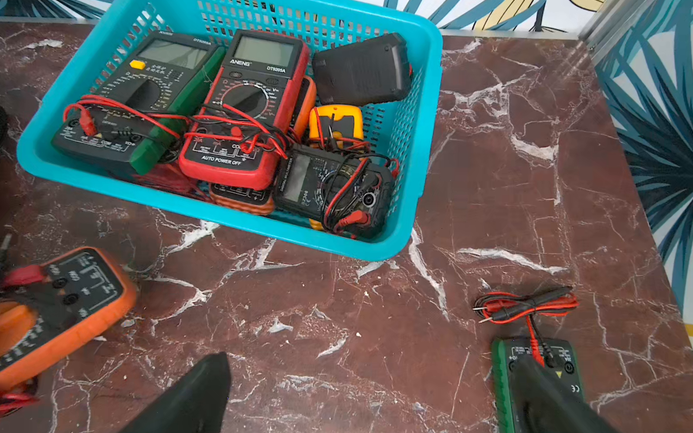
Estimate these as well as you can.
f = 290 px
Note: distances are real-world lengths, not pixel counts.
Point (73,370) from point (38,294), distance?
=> 0.10m.
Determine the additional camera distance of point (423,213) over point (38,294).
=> 0.10m.
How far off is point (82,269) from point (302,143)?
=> 0.24m.
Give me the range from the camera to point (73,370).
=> 0.32m.
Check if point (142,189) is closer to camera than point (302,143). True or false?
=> True.
